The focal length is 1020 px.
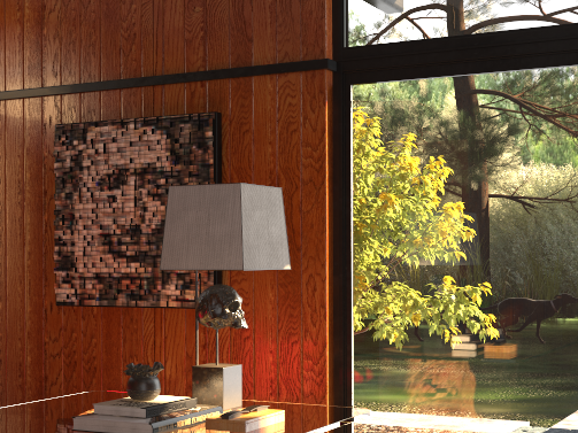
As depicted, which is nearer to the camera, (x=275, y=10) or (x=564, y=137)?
(x=564, y=137)

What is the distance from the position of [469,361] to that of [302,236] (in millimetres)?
882

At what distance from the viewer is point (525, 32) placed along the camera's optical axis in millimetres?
4003

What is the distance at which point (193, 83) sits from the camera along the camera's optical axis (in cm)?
465

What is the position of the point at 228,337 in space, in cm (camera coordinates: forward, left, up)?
(452, 27, -54)

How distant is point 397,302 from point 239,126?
1051mm

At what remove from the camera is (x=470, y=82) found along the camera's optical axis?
4119 millimetres

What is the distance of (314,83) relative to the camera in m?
4.36

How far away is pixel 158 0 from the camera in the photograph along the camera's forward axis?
4.76 meters

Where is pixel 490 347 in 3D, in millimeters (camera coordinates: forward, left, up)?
(4035, -805, -524)

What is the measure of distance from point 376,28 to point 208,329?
59.4 inches

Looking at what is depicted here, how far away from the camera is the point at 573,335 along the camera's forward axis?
388cm

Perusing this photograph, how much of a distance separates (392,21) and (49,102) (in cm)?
178

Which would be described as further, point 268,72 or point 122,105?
point 122,105

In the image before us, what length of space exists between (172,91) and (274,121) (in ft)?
1.81

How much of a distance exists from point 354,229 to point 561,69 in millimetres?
1068

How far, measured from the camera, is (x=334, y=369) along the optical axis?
433cm

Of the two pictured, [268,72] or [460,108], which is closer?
[460,108]

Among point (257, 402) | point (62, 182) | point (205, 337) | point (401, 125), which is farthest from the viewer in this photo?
point (62, 182)

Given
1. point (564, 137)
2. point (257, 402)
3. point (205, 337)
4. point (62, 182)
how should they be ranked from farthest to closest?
point (62, 182)
point (205, 337)
point (564, 137)
point (257, 402)

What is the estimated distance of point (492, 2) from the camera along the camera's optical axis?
4088mm

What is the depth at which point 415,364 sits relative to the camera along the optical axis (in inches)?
165

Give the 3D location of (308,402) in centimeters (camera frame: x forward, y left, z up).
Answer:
(432, -8, -79)
